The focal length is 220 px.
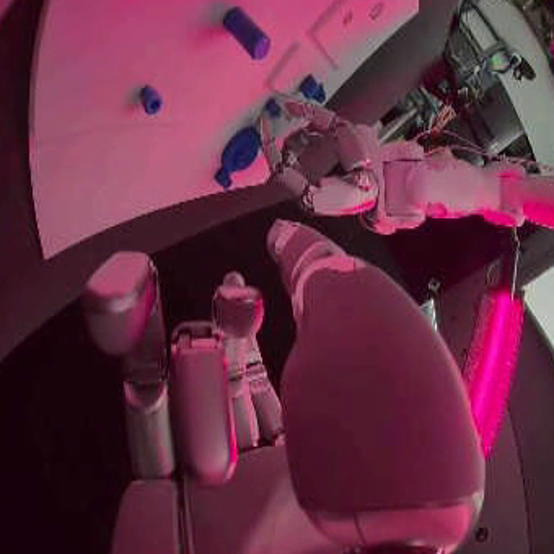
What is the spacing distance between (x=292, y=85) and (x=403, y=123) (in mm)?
1657

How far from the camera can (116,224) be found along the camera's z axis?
0.21 metres

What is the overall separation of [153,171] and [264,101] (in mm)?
146

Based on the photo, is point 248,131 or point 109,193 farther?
point 248,131

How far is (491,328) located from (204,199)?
2.356ft

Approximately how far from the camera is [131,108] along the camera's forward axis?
0.431 feet

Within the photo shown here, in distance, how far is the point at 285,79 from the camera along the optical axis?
0.739 feet

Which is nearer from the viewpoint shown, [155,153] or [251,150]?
[155,153]

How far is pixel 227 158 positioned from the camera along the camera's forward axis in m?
0.28

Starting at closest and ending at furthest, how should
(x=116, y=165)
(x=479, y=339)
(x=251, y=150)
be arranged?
(x=116, y=165)
(x=251, y=150)
(x=479, y=339)

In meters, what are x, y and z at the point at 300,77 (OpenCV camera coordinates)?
(0.025, -0.203, 0.238)

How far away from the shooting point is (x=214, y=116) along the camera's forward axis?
211mm

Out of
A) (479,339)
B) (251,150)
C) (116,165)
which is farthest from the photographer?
(479,339)

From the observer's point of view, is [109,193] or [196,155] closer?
[109,193]

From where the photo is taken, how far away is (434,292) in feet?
8.05

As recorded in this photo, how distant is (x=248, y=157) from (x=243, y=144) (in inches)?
0.82

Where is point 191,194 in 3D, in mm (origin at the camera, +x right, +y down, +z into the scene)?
(-122, -96, 296)

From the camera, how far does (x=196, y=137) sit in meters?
0.22

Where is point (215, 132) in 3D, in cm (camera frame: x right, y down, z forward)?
(-7.1, -13.5, 23.3)

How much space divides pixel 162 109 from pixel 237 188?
24.6cm

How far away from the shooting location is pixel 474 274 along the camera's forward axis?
2.30 meters

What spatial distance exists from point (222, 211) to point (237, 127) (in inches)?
7.54

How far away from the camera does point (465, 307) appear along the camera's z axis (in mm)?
2185
